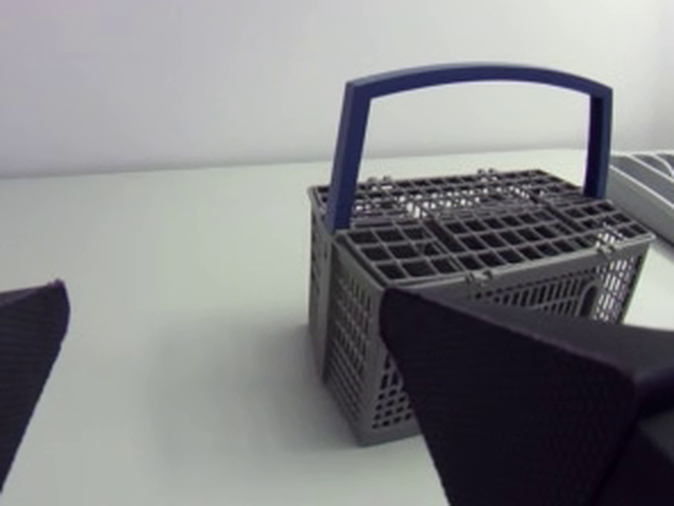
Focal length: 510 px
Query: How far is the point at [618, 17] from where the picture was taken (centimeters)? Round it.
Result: Approximately 89 centimeters.
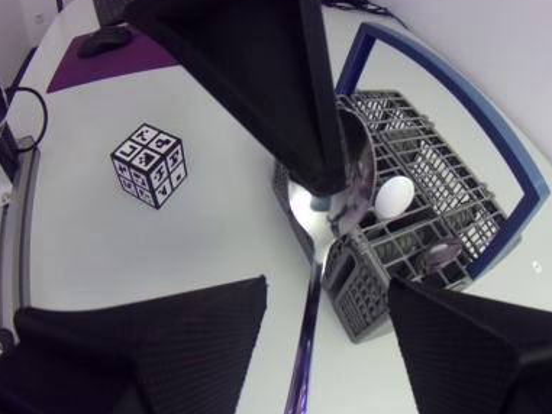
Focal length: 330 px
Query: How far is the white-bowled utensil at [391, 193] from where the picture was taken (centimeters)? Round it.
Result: Approximately 22 centimeters.
